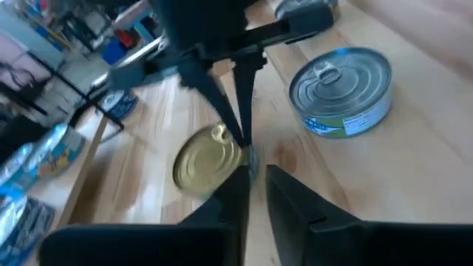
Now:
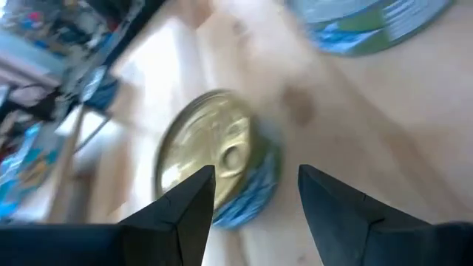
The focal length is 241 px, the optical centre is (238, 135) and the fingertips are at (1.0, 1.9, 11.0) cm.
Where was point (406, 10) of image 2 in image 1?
[357, 121]
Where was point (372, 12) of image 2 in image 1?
[337, 119]
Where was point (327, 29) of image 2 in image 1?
[311, 120]
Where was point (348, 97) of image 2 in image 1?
[317, 162]
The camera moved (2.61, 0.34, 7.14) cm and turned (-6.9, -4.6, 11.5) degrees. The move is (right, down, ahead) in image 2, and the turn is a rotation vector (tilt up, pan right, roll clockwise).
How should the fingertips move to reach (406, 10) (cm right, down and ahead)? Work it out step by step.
In image 1: (357, 121)
Lens distortion: small
With the camera's turn undone = (357, 121) rotated by (6.9, 4.6, -11.5) degrees = (376, 63)
Disparity in y = 63 − 10 = 53 px
Pixels from centre = 63 − 135 = -72 px
Depth = (focal length × move down − pixels from centre × move ahead) ÷ disparity = (241 × 0.34 − (-72) × 7.14) ÷ 53 = (81.94 − (-514.08)) ÷ 53 = 596.02 ÷ 53 = 11.2 cm
Right of the camera ≈ 8.0 cm
Down from the camera ≈ -5.9 cm
From the fingertips = (right, down, depth) − fingertips = (8.0, -5.9, 11.2) − (1.0, 1.9, 11.0) = (7.0, -7.8, 0.2) cm
Would closing now pinch that exact spot? no
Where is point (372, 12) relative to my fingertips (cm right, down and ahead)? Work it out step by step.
In image 1: (337, 119)
Lens distortion: small
With the camera's turn undone = (337, 119) rotated by (6.9, 4.6, -11.5) degrees = (354, 66)
Disparity in y = 66 − 12 = 54 px
Pixels from centre = 66 − 135 = -69 px
Depth = (focal length × move down − pixels from centre × move ahead) ÷ disparity = (241 × 0.34 − (-69) × 7.14) ÷ 54 = (81.94 − (-492.66)) ÷ 54 = 574.6 ÷ 54 = 10.6 cm
Right of the camera = (x − centre x) × depth ÷ focal length = (372 − 238) × 10.6 ÷ 241 = 5.9 cm
Down from the camera = (y − centre y) × depth ÷ focal length = (12 − 135) × 10.6 ÷ 241 = -5.4 cm
From the fingertips = (right, down, depth) − fingertips = (5.9, -5.4, 10.6) − (1.0, 1.9, 11.0) = (4.9, -7.3, -0.4) cm
Would closing now pinch that exact spot? no
